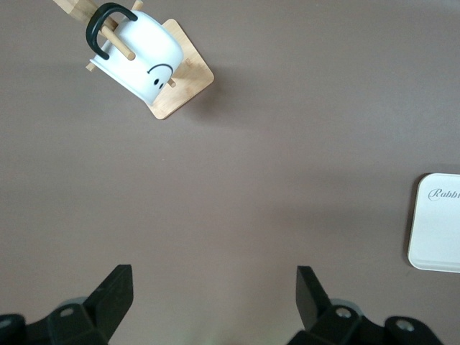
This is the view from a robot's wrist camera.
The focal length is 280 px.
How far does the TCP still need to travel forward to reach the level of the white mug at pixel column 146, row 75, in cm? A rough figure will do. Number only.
19

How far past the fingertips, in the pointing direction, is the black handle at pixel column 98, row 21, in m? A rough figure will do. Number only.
0.16

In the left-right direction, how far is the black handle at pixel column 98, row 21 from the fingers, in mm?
138 left

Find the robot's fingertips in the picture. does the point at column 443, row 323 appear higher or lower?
lower

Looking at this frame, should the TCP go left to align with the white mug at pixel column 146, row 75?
yes

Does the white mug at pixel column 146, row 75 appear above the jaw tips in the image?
yes

